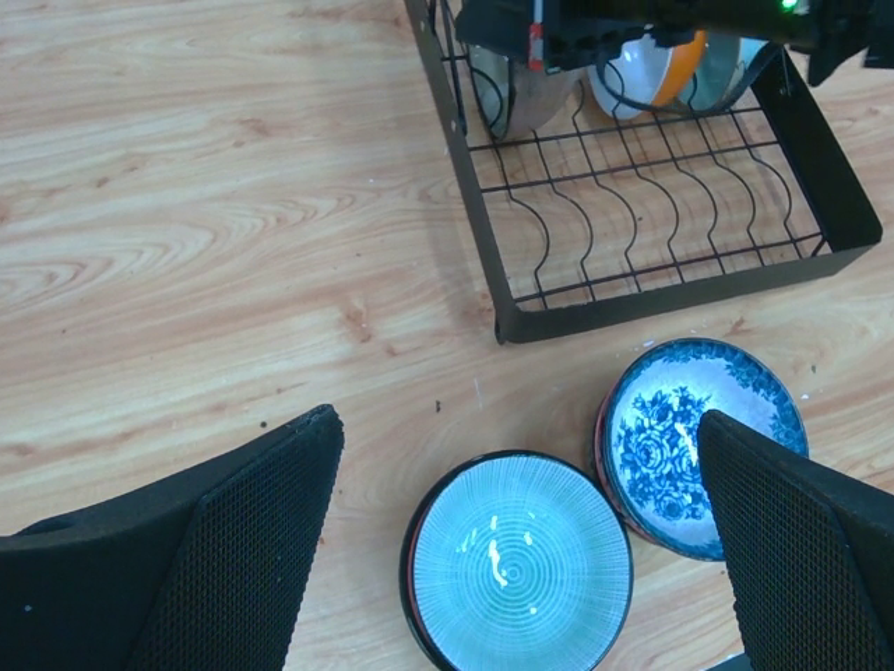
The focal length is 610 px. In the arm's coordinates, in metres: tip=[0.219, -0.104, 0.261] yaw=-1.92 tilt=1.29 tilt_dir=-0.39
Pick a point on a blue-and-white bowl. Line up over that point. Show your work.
Blue-and-white bowl: at (696, 376)
Where the gripper would land: (470, 514)
Gap right in the image ≈ 0.131 m
Gap up in the image ≈ 0.085 m
Image right, in the arm's axes = (cos(yaw), sin(yaw)) = (cos(-1.92), sin(-1.92)) = (-0.342, -0.940)
Image up, in the arm's axes = (-sin(yaw), cos(yaw)) = (0.940, -0.342)
Move = gap right * image right + gap up * image up = 0.131 * (-0.342, -0.940) + 0.085 * (0.940, -0.342) = (0.035, -0.152) m
Goal = tip + move = (0.219, -0.104) + (0.035, -0.152) = (0.254, -0.256) m
Distance to move = sqrt(0.035^2 + (-0.152)^2) = 0.156 m
Lined up before moving (within 0.02 m)? 0.156 >= 0.02, so no
